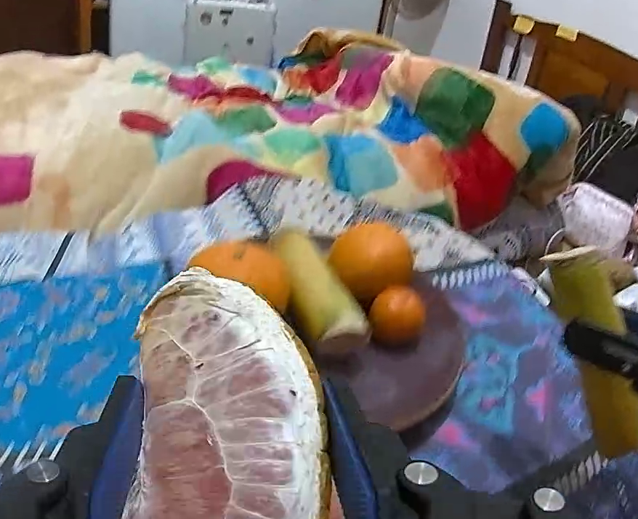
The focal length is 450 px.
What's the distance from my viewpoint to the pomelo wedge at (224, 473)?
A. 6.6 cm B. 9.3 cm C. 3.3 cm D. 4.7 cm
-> B
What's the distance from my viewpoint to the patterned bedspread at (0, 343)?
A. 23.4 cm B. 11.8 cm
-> A
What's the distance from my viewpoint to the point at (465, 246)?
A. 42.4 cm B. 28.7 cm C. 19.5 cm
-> A
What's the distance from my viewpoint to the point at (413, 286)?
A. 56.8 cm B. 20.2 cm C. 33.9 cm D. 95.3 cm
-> C
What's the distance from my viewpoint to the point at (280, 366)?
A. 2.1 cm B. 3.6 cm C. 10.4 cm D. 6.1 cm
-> C
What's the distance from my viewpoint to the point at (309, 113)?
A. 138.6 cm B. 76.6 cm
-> B
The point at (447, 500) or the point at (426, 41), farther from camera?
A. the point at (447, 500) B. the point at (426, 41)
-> B
